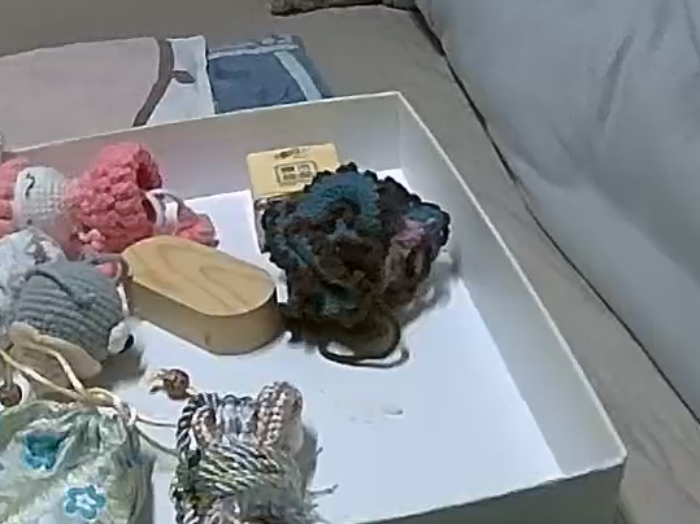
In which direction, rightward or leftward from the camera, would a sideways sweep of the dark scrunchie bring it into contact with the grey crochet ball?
leftward
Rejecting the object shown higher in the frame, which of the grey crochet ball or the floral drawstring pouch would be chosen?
the floral drawstring pouch
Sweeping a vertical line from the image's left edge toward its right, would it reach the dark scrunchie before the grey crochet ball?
no
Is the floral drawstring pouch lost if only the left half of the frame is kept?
no
